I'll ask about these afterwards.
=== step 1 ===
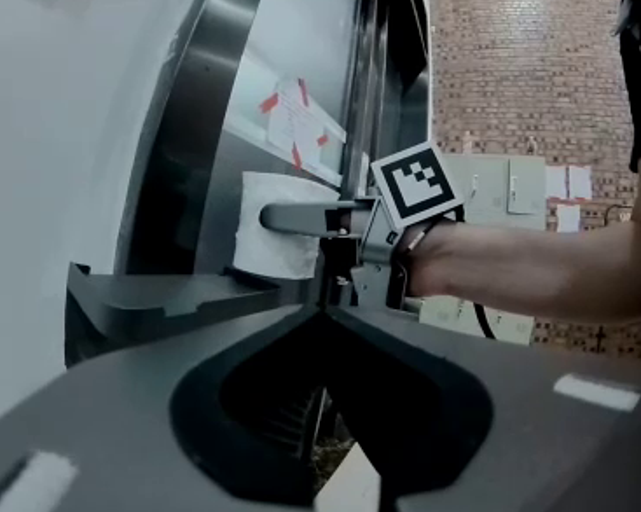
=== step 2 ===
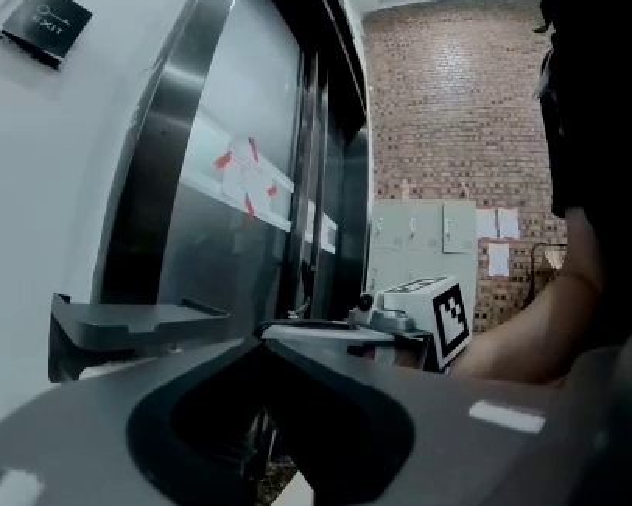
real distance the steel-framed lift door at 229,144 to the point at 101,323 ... 0.70 m
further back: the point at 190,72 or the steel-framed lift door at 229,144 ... The steel-framed lift door at 229,144
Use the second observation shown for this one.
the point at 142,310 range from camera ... 0.20 m
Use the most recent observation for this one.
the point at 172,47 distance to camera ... 0.21 m
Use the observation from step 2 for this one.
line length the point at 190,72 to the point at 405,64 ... 3.98 m
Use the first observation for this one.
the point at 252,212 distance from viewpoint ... 0.26 m
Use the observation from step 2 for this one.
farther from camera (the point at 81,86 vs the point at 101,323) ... The point at 81,86
